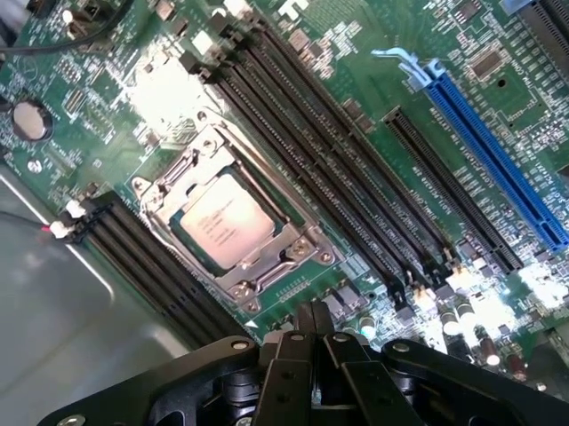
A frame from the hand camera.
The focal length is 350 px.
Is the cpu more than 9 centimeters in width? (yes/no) no
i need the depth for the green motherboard ~15.0 centimeters
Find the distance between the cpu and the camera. ~18.2 centimeters
